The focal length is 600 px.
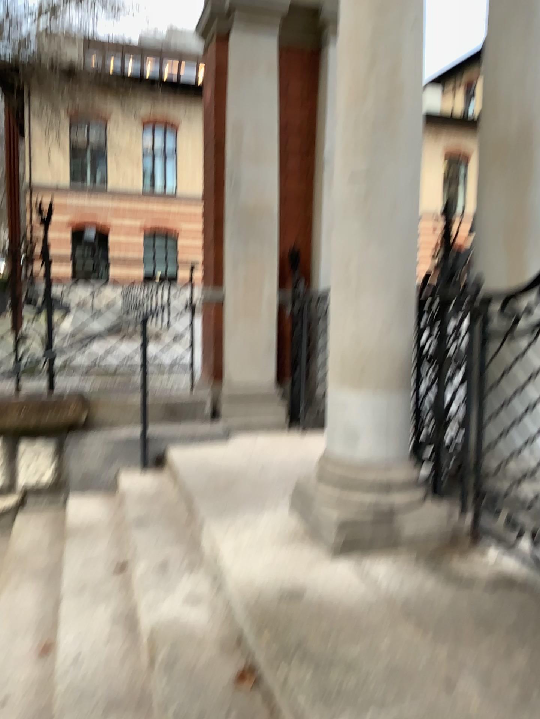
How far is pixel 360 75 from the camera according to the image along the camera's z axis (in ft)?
8.02

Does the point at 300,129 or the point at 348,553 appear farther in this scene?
the point at 300,129

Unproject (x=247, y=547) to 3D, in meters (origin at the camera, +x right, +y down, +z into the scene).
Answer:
(-0.09, 0.83, 2.51)

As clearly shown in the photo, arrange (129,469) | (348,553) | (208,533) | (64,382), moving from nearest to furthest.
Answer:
(348,553), (208,533), (129,469), (64,382)

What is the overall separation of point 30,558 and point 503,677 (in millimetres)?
2624

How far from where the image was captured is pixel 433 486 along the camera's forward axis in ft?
9.42

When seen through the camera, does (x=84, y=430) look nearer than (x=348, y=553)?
No

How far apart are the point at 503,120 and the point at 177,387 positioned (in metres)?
2.95

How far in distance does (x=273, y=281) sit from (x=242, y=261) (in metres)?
0.31

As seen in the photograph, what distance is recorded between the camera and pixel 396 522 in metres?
2.56

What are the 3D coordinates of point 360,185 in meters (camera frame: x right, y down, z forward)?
(0.38, -0.69, 2.48)

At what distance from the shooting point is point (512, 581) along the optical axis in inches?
88.4

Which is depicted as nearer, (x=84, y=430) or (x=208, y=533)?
(x=208, y=533)

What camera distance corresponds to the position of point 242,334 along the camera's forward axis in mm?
4633

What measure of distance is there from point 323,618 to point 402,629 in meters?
0.25

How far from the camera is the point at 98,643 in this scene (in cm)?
229

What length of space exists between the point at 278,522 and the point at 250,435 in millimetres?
1611

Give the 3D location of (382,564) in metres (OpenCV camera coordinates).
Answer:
(0.45, 0.84, 2.35)

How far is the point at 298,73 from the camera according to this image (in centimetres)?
477

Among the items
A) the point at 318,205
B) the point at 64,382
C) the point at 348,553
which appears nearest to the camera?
the point at 348,553

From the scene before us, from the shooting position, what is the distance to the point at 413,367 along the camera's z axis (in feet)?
9.08

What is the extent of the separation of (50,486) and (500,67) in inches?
145

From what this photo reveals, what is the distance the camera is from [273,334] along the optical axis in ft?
15.7
